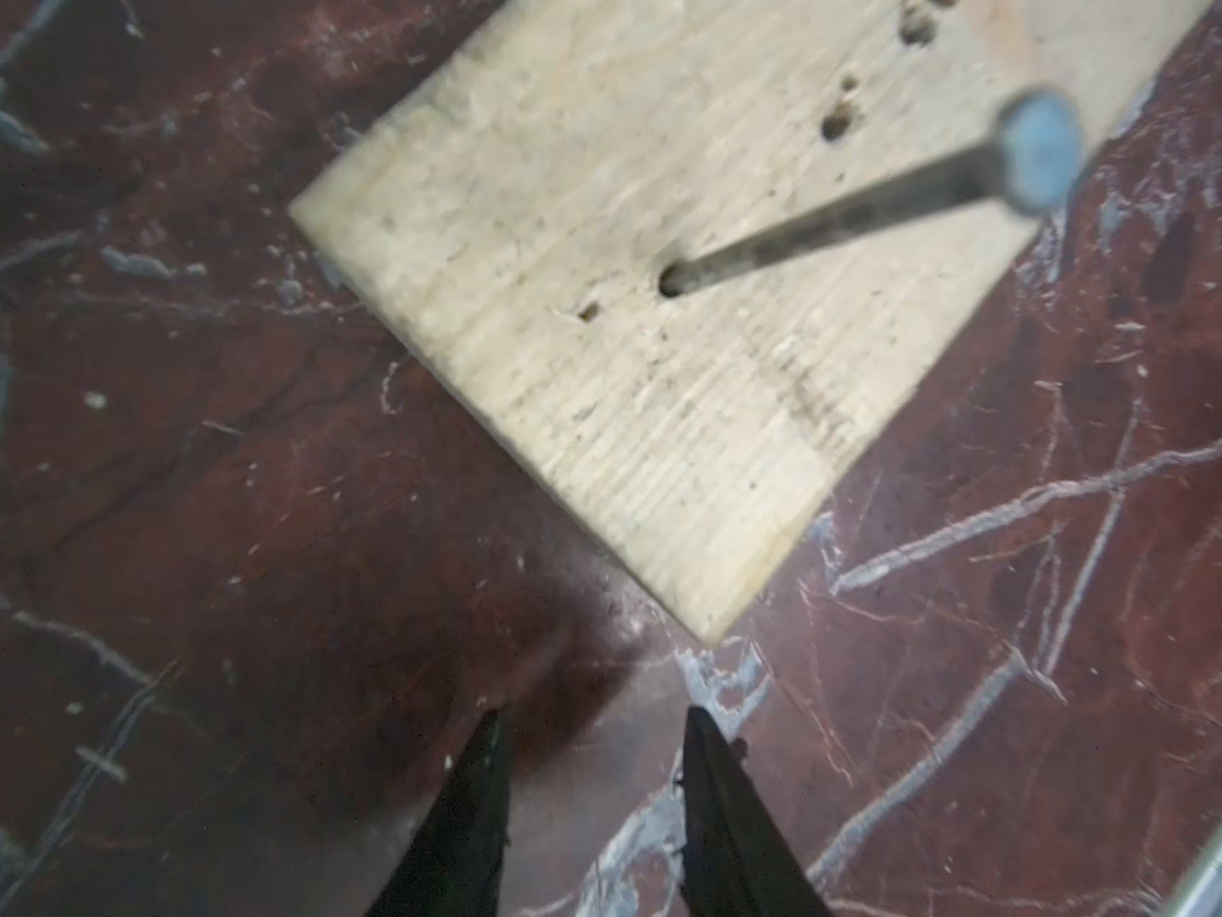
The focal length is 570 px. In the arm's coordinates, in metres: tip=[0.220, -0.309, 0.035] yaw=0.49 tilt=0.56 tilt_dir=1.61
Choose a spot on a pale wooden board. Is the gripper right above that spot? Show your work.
Pale wooden board: pixel (609, 137)
Going straight down, the gripper lands at: (567, 676)
Offset right in the image ≈ -0.003 m
Offset up in the image ≈ 0.086 m
Image right, in the arm's axes = (cos(yaw), sin(yaw)) = (cos(0.49), sin(0.49)) = (0.882, 0.471)
Image up, in the arm's axes = (-sin(yaw), cos(yaw)) = (-0.471, 0.882)
Move = offset right × image right + offset up × image up = -0.003 × (0.882, 0.471) + 0.086 × (-0.471, 0.882) = (-0.043, 0.074) m
Target = tip + move = (0.220, -0.309) + (-0.043, 0.074) = (0.177, -0.235) m
Distance to move = √((-0.043)² + 0.074²) = 0.086 m
Lined up (within 0.02 m)? 0.086 ≥ 0.02, so no
